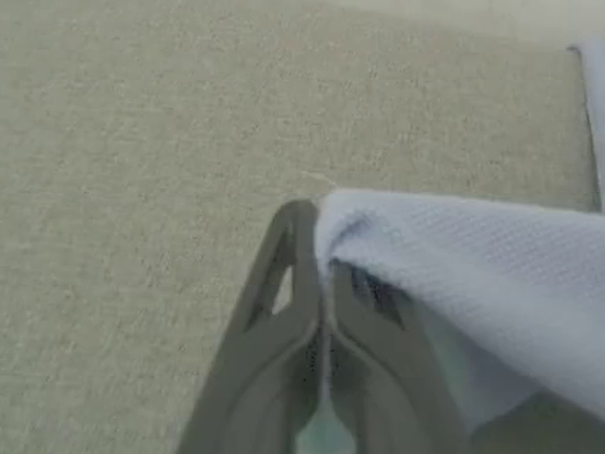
Estimate the camera's range to the spot at pixel (x=303, y=40). I need it in millimeters. Leave out the unit. -> 349
what depth is the spot at pixel (x=81, y=396) at
I need it in millimeters. Leave out the unit. -> 206
How far away does the spot at pixel (x=79, y=137) sit from the point where this was shot, in millimeters? Leave out the unit. -> 281
How far is it from the spot at pixel (x=209, y=241) over to the spot at pixel (x=53, y=296), in millimeters? Leave out the unit. -> 51
